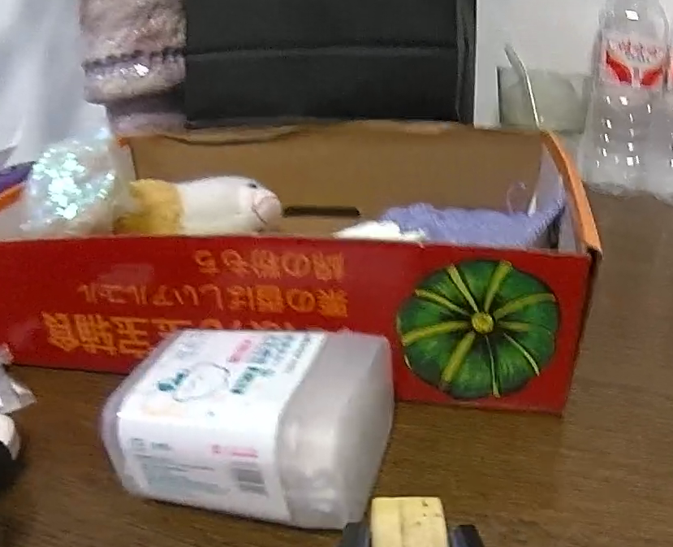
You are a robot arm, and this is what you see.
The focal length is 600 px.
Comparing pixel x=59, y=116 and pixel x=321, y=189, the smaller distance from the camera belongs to pixel x=321, y=189.
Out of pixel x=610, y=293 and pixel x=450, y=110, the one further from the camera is pixel x=450, y=110.
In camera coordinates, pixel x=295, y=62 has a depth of 51 cm.
